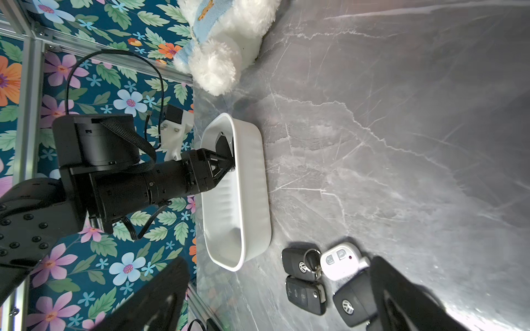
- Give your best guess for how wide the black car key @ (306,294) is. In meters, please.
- 0.036 m
